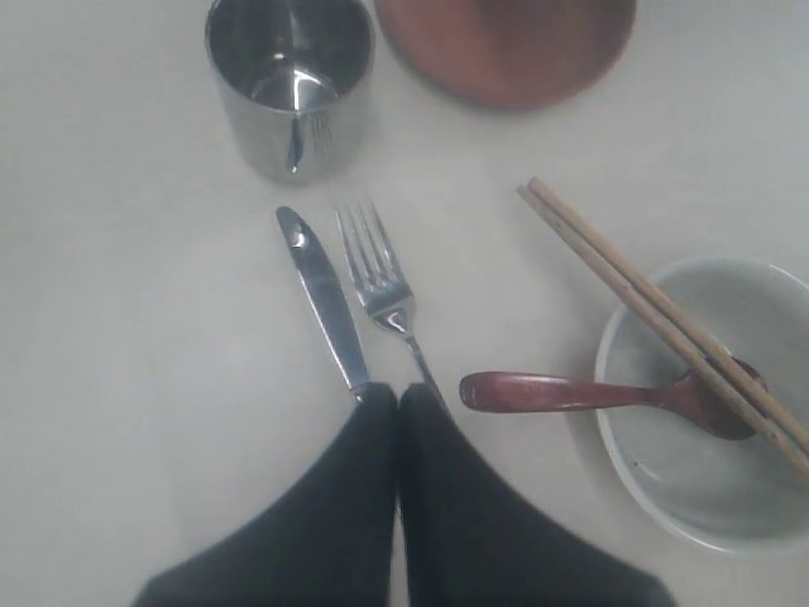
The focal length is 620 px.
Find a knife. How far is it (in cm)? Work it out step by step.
Location: (324, 300)
Endpoints: (289, 207), (363, 385)
Span in the image = sqrt((363 - 289)**2 + (385 - 207)**2) = 193 px
Physical span ~ 10.1 cm
Distance from the camera = focal length * physical span / span in the image = 620 * 10.1 / 193 = 32.4 cm
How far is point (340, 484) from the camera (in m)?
0.078
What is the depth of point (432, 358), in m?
0.317
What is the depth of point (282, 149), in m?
0.290
